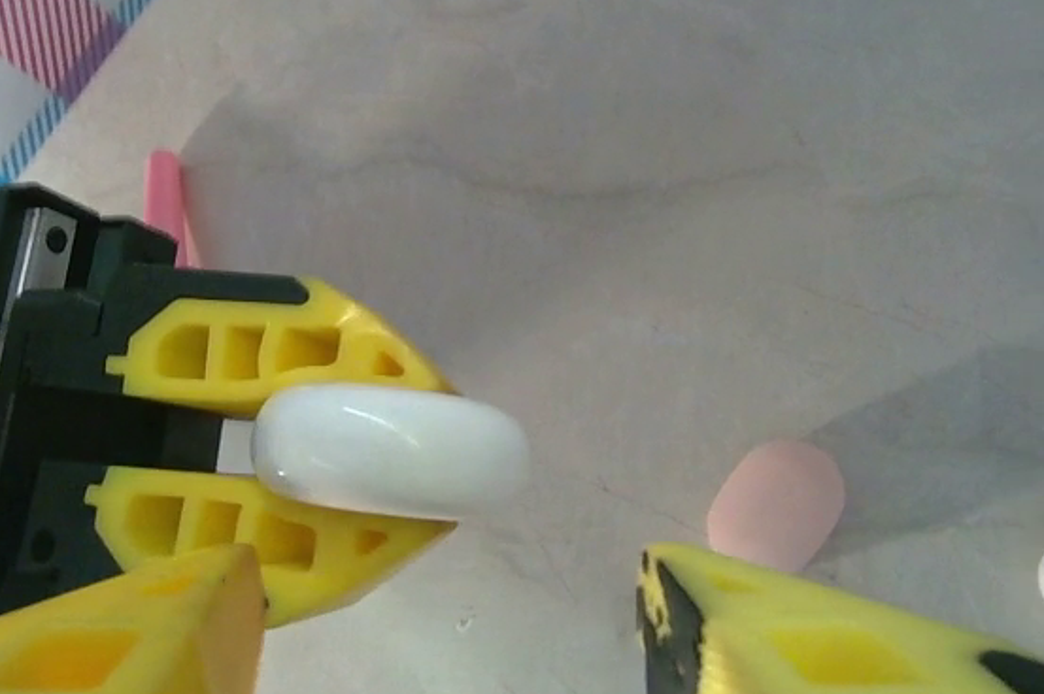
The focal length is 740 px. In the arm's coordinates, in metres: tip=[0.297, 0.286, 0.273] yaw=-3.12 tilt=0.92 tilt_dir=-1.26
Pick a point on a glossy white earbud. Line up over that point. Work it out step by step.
Glossy white earbud: at (367, 449)
Spot straight below the gripper: (668, 606)
Offset right in the image ≈ -0.021 m
Offset up in the image ≈ 0.021 m
Image right, in the arm's axes = (cos(yaw), sin(yaw)) = (cos(-3.12), sin(-3.12)) = (-1.000, -0.022)
Image up, in the arm's axes = (-sin(yaw), cos(yaw)) = (0.022, -1.000)
Move = offset right × image right + offset up × image up = -0.021 × (-1.000, -0.022) + 0.021 × (0.022, -1.000) = (0.021, -0.021) m
Goal = tip + move = (0.297, 0.286) + (0.021, -0.021) = (0.318, 0.265) m
Distance to move = √(0.021² + (-0.021)²) = 0.030 m
Already lined up (within 0.02 m)? 0.030 ≥ 0.02, so no
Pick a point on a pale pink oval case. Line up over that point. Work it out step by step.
Pale pink oval case: at (778, 506)
Spot straight below the gripper: (668, 606)
Offset right in the image ≈ 0.051 m
Offset up in the image ≈ 0.038 m
Image right, in the arm's axes = (cos(yaw), sin(yaw)) = (cos(-3.12), sin(-3.12)) = (-1.000, -0.022)
Image up, in the arm's axes = (-sin(yaw), cos(yaw)) = (0.022, -1.000)
Move = offset right × image right + offset up × image up = 0.051 × (-1.000, -0.022) + 0.038 × (0.022, -1.000) = (-0.050, -0.039) m
Goal = tip + move = (0.297, 0.286) + (-0.050, -0.039) = (0.247, 0.247) m
Distance to move = √((-0.050)² + (-0.039)²) = 0.063 m
Already lined up (within 0.02 m)? 0.063 ≥ 0.02, so no
